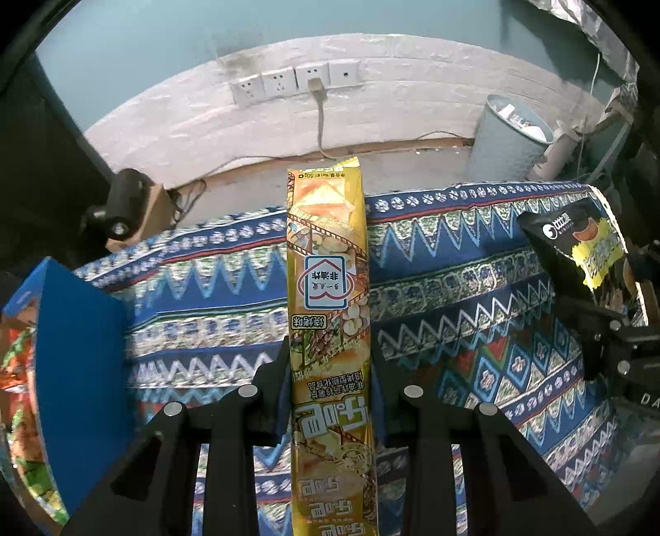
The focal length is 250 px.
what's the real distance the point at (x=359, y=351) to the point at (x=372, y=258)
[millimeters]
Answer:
roughly 115 mm
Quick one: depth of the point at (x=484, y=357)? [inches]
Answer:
Around 6.8 in.
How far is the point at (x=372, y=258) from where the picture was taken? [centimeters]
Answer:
I'd estimate 20.0 cm.
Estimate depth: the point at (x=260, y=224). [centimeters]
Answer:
Looks like 20.2 cm.
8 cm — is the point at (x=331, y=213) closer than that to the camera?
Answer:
No
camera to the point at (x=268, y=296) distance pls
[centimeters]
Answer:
Somewhere near 19.1 cm.
